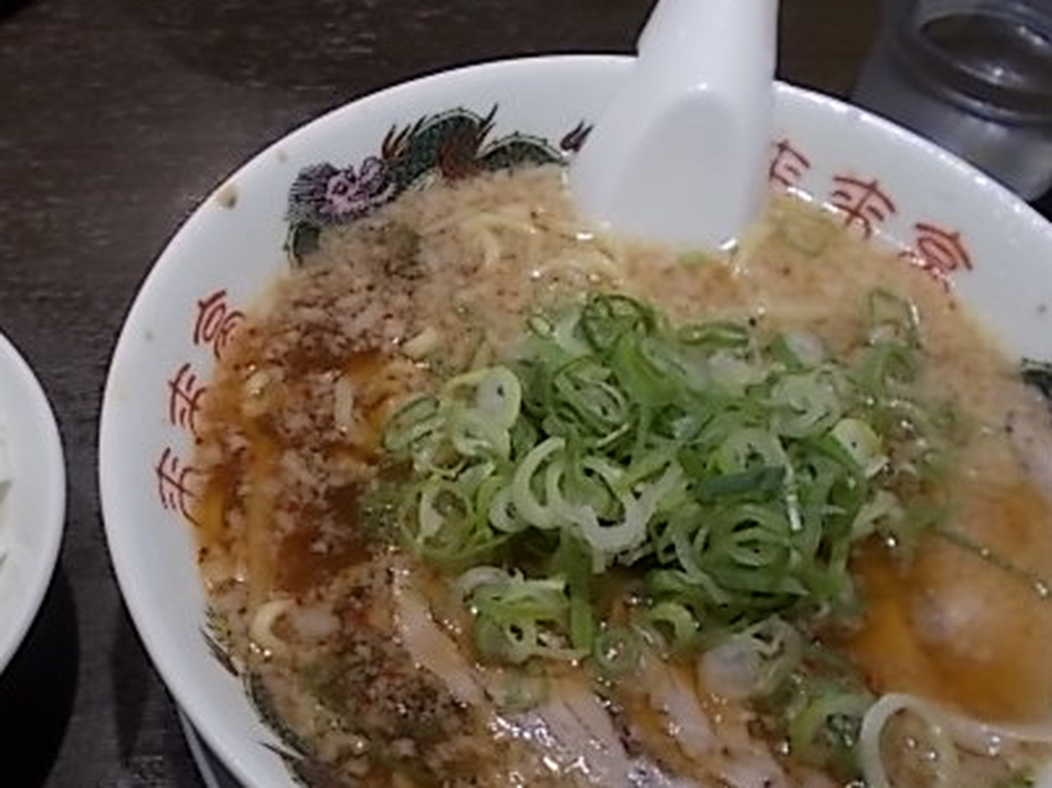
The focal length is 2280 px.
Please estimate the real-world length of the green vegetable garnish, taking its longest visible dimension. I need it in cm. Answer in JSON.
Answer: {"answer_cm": 10.4}
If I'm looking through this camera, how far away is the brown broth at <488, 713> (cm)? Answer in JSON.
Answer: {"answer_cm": 42.6}
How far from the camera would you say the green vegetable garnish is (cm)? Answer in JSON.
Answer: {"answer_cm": 42.8}
